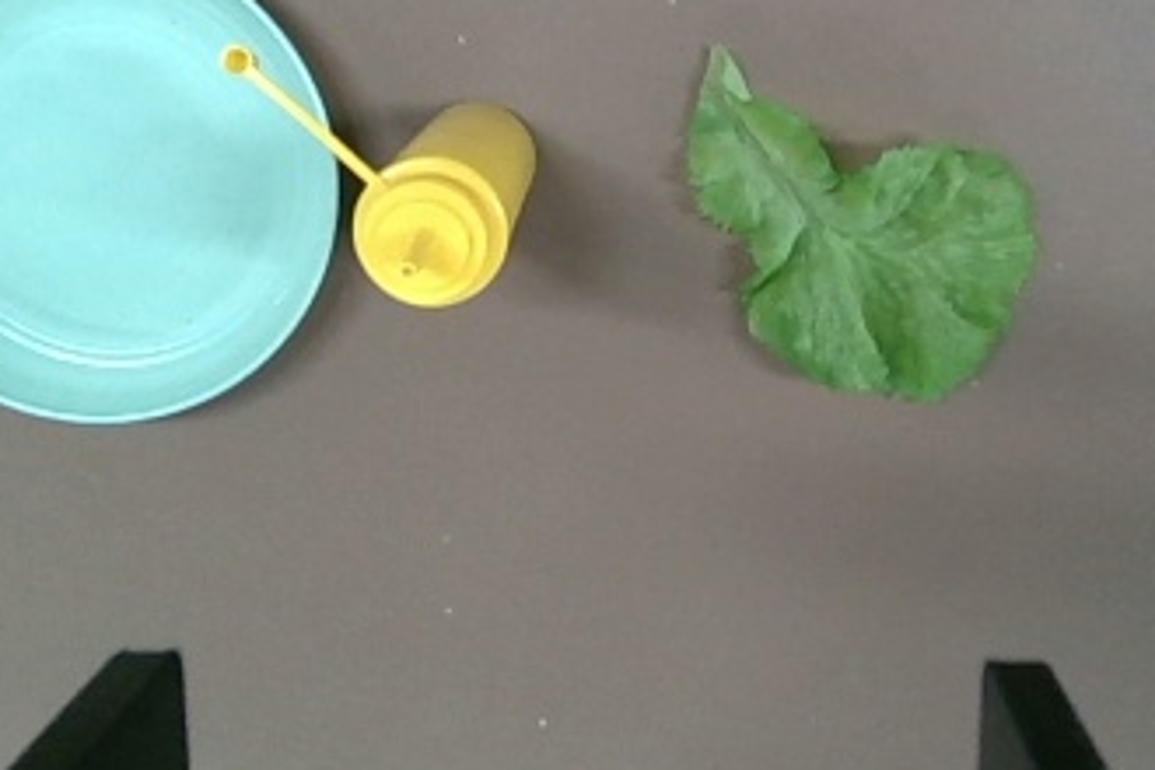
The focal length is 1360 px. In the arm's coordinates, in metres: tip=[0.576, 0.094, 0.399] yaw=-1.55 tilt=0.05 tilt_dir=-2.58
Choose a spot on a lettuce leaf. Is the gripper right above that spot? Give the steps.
Lettuce leaf: pixel (897, 260)
Going straight down, the gripper lands at: (625, 192)
Offset right in the image: about 0.110 m
Offset up in the image: about -0.028 m
Image right, in the arm's axes = (cos(yaw), sin(yaw)) = (cos(-1.55), sin(-1.55)) = (0.021, -1.000)
Image up, in the arm's axes = (-sin(yaw), cos(yaw)) = (1.000, 0.021)
Move = offset right * image right + offset up * image up = 0.110 * (0.021, -1.000) + (-0.028) * (1.000, 0.021) = (-0.026, -0.111) m
Target = tip + move = (0.576, 0.094) + (-0.026, -0.111) = (0.550, -0.017) m
Length of the move = sqrt((-0.026)^2 + (-0.111)^2) = 0.114 m
Lined up (within 0.02 m)? 0.114 >= 0.02, so no
